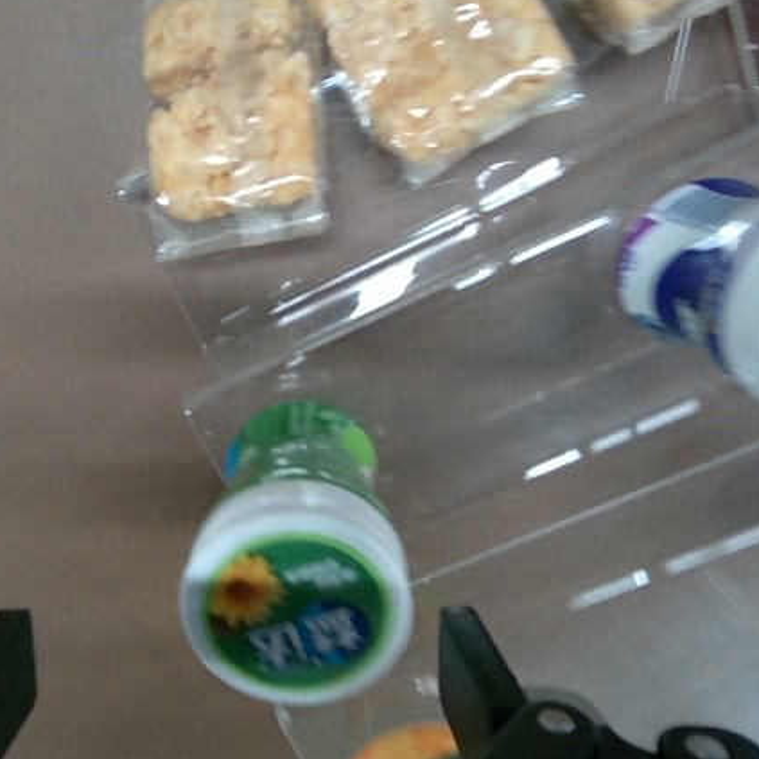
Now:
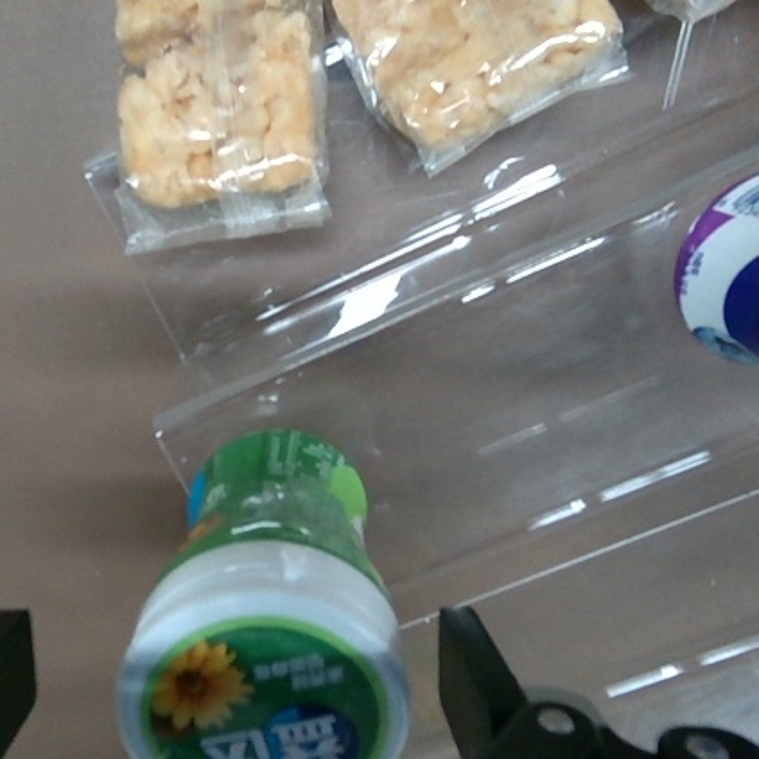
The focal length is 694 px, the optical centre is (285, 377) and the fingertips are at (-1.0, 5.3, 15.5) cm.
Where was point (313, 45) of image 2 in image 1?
[312, 79]
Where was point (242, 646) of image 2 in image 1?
[276, 558]
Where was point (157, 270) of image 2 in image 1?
[182, 273]
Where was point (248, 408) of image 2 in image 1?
[264, 390]
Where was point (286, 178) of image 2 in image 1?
[292, 194]
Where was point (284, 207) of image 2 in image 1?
[290, 218]
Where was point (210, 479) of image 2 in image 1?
[242, 444]
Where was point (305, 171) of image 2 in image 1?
[308, 188]
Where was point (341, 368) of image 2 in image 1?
[344, 354]
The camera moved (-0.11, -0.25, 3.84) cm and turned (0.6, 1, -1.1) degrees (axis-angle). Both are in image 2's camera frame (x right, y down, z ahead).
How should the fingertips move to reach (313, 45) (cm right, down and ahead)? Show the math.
Same point in image 1: (312, 79)
Lens distortion: small
With the camera's turn undone = (312, 79) rotated by (-0.6, -1, 1.1) degrees = (305, 88)
Parallax in y = 88 − 45 = 43 px
Pixels from centre = 88 − 377 = -289 px
Depth = (focal length × move down − pixels from centre × move ahead) ÷ parallax = (694 × (-0.25) − (-289) × 3.84) ÷ 43 = (-173.5 − (-1109.76)) ÷ 43 = 936.26 ÷ 43 = 21.8 cm
Right of the camera = (x − centre x) × depth ÷ focal length = (313 − 285) × 21.8 ÷ 694 = 0.9 cm
Down from the camera = (y − centre y) × depth ÷ focal length = (45 − 377) × 21.8 ÷ 694 = -10.4 cm
Offset = (right, down, depth) − fingertips = (0.9, -10.4, 21.8) − (-1.0, 5.3, 15.5) = (1.9, -15.7, 6.3) cm
Would closing now pinch that exact spot? no
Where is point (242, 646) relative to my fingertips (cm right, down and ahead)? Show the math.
Same point in image 1: (276, 558)
Lens distortion: small
With the camera's turn undone = (276, 558) rotated by (-0.6, -1, 1.1) degrees = (260, 566)
Parallax in y = 566 − 646 = -80 px
Pixels from centre = 566 − 377 = 189 px
Depth = (focal length × move down − pixels from centre × move ahead) ÷ parallax = (694 × (-0.25) − 189 × 3.84) ÷ (-80) = (-173.5 − 725.76) ÷ (-80) = -899.26 ÷ (-80) = 11.2 cm
Right of the camera = (x − centre x) × depth ÷ focal length = (242 − 285) × 11.2 ÷ 694 = -0.7 cm
Down from the camera = (y − centre y) × depth ÷ focal length = (646 − 377) × 11.2 ÷ 694 = 4.3 cm
Offset = (right, down, depth) − fingertips = (-0.7, 4.3, 11.2) − (-1.0, 5.3, 15.5) = (0.3, -1.0, -4.3) cm
Would closing now pinch that exact spot? maybe
